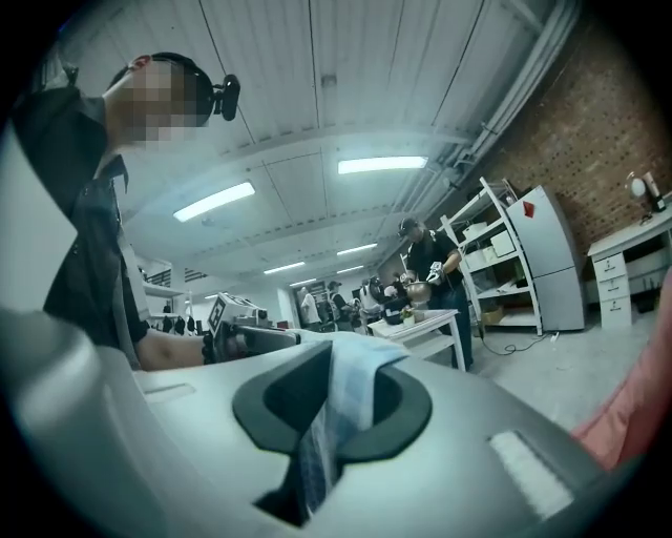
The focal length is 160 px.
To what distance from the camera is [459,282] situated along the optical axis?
1.335 metres

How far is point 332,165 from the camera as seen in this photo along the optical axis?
2000mm

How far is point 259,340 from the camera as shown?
18.6cm

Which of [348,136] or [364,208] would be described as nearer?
[348,136]

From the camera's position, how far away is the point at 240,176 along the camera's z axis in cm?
168.9

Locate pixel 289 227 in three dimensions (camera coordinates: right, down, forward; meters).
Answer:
(-1.078, -0.777, 3.282)

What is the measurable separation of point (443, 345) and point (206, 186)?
121.80 inches

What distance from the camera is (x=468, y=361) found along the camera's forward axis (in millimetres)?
1245

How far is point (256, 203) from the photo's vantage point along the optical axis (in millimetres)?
2278

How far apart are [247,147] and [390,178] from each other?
2242 mm

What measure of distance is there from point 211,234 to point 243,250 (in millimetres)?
841

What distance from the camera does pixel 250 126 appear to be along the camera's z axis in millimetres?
1163

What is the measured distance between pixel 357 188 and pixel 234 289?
5.298m

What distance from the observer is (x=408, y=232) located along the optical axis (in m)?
1.490

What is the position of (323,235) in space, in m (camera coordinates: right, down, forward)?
(-0.388, -0.704, 3.987)

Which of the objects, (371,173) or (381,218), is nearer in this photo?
(371,173)

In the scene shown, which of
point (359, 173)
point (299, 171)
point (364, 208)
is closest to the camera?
point (299, 171)

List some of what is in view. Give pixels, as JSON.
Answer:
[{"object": "cloth", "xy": [334, 412]}]
